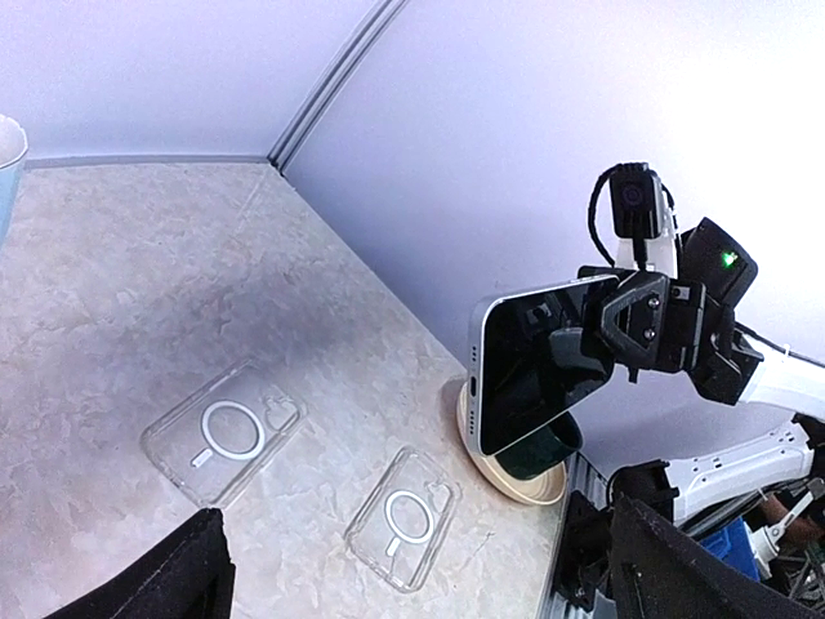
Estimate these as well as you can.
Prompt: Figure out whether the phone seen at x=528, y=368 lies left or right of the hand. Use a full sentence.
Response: To center on the phone seen at x=528, y=368, the arm must translate right.

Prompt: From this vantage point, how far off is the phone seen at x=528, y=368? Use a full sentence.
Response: From where the picture was taken, the phone seen at x=528, y=368 is about 7.8 inches away.

